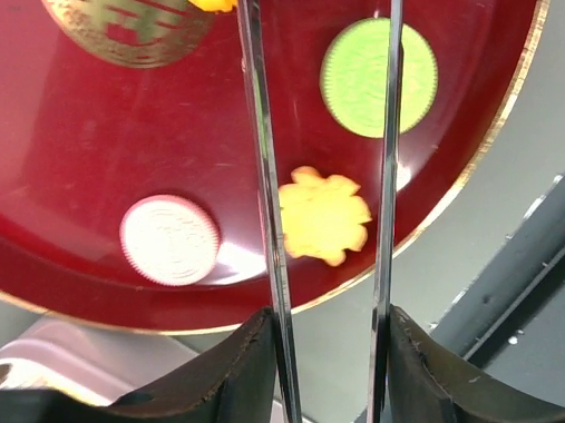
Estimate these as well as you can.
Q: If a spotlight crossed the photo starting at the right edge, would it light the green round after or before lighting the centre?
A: before
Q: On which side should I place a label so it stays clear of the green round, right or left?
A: left
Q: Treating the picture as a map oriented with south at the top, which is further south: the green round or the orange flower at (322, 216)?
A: the green round
